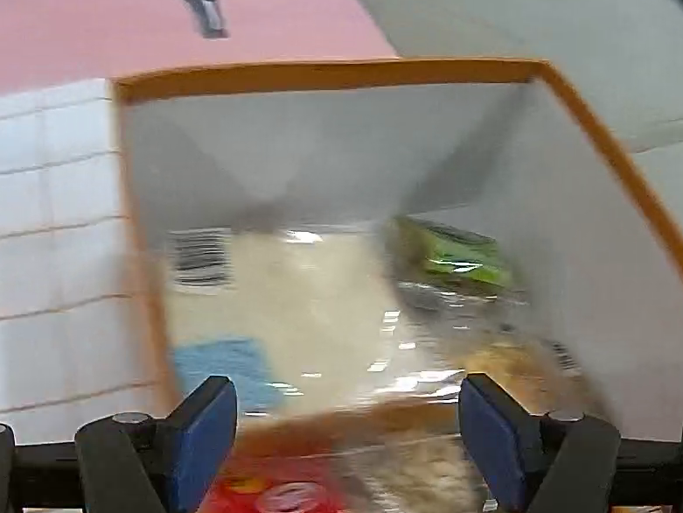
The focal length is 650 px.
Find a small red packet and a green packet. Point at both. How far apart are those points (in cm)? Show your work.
Small red packet: pixel (282, 512), depth ≈ 22.6 cm
Green packet: pixel (471, 259), depth ≈ 31.4 cm
Difference in the image plane ≈ 12.4 cm
Depth difference = 31.4 - 22.6 = 8.8 cm
Distance = √(difference in the image plane² + depth difference²) = √(12.4² + 8.8²) = 15.2 cm
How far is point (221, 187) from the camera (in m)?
0.30
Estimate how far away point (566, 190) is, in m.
0.31
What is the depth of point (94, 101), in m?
0.38
